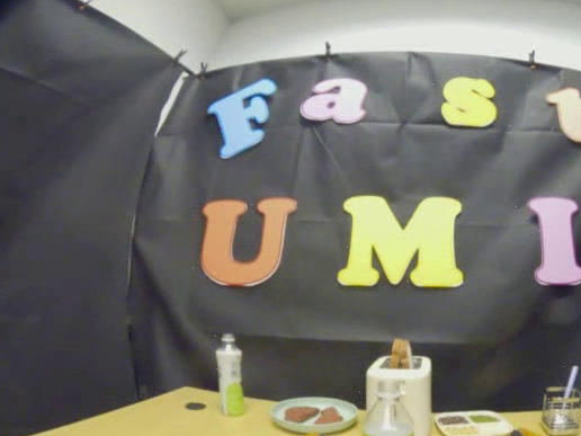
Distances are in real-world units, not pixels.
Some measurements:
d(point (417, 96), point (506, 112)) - 30 centimetres.
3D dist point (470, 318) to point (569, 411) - 40 centimetres.
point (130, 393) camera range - 95 centimetres.
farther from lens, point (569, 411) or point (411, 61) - Point (411, 61).
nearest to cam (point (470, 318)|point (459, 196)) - Point (470, 318).
